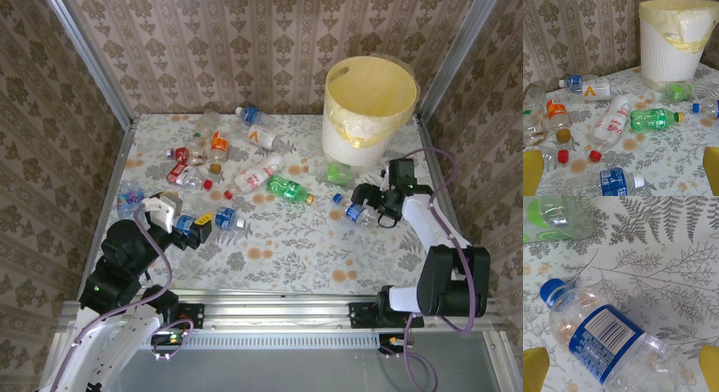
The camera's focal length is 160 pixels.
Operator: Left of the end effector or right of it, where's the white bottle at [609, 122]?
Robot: left
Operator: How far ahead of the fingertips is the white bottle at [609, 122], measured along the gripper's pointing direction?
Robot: 32 cm
